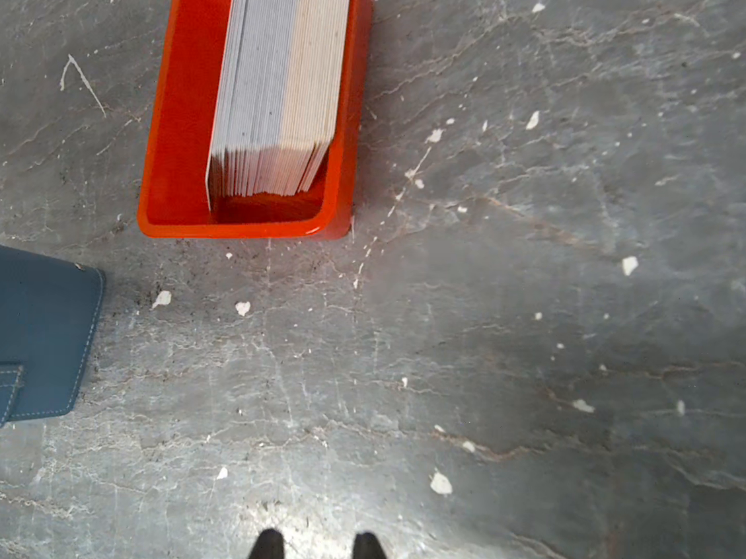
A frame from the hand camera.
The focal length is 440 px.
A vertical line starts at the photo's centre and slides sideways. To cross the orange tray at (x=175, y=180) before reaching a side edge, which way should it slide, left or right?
left
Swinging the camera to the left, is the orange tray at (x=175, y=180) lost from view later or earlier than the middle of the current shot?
later
